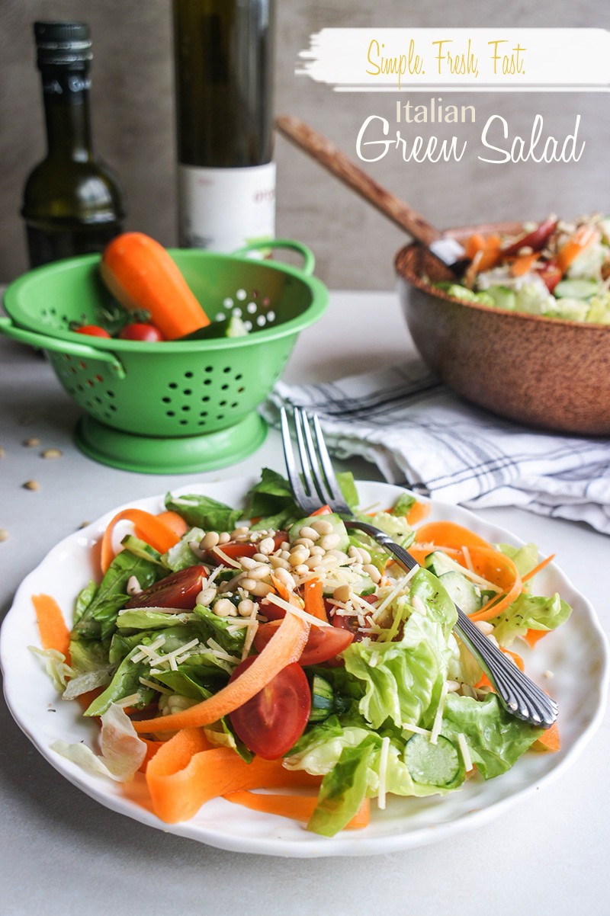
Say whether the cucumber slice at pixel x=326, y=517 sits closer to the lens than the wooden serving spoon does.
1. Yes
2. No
1
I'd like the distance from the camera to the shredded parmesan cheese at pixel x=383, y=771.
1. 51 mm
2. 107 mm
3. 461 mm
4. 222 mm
3
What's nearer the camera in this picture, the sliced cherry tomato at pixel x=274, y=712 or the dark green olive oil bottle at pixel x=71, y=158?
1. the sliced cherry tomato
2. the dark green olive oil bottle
1
